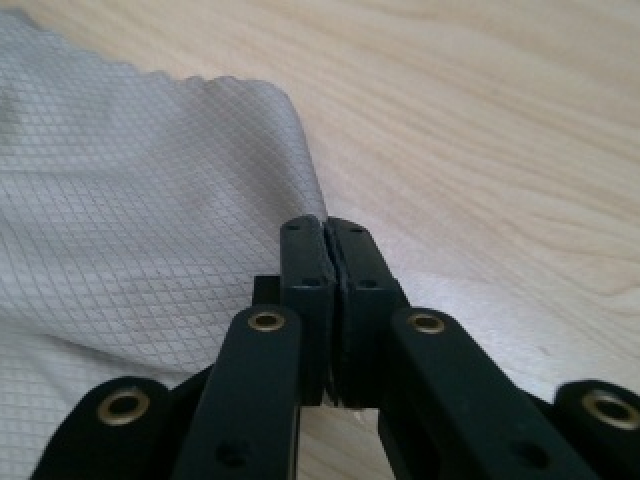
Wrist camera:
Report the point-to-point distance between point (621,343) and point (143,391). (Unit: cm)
about 13.4 centimetres
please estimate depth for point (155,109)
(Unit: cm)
about 14.4 centimetres
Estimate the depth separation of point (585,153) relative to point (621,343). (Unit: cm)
about 2.7 centimetres
